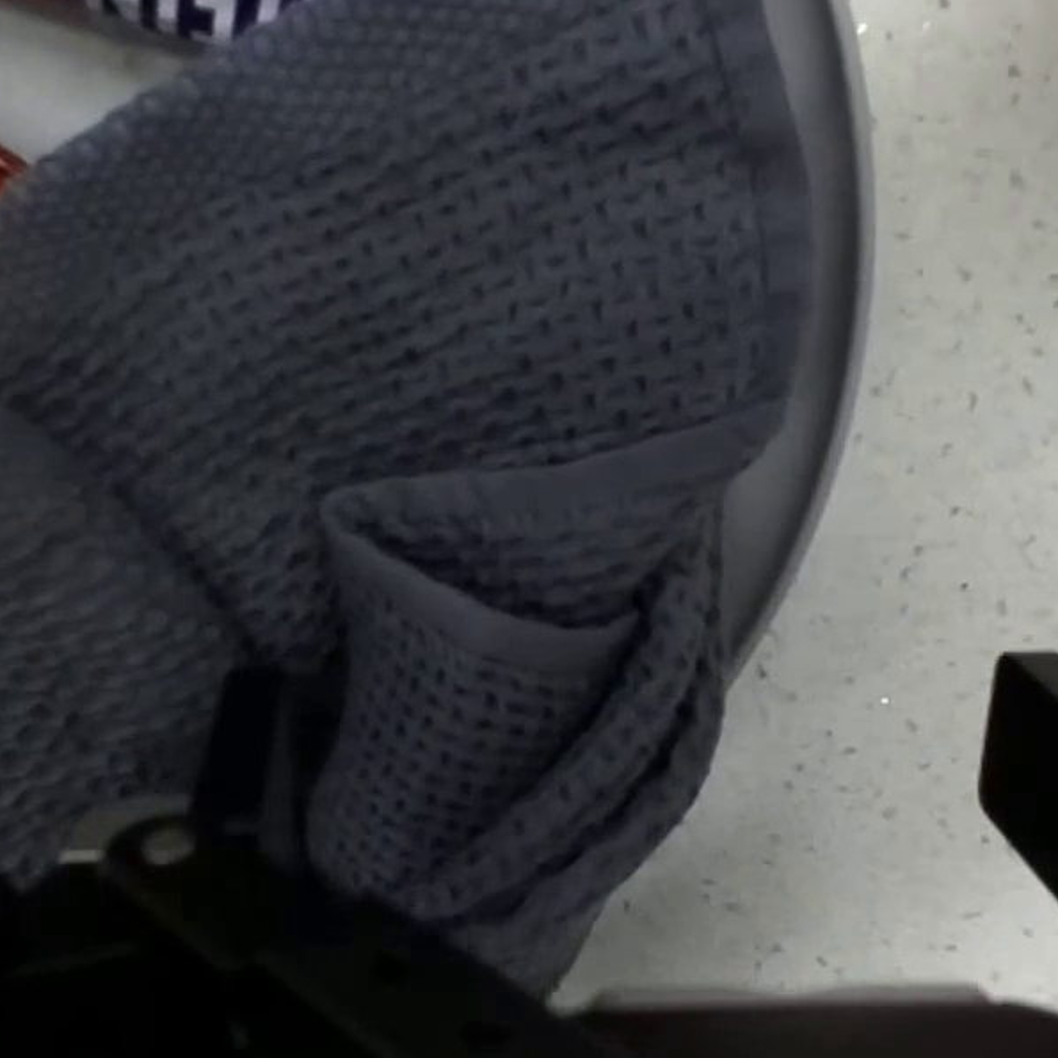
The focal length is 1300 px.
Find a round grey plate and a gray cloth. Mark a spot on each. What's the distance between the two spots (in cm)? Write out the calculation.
Round grey plate: pixel (6, 57), depth ≈ 20.5 cm
Gray cloth: pixel (306, 404), depth ≈ 18.9 cm
Offset in the image plane ≈ 7.5 cm
Depth offset = 20.5 - 18.9 = 1.6 cm
Total distance = sqrt(offset in the image plane^2 + depth offset^2) = sqrt(7.5^2 + 1.6^2) = 7.7 cm
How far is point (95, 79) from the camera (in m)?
0.206
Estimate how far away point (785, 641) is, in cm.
24.6
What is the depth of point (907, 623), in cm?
24.5
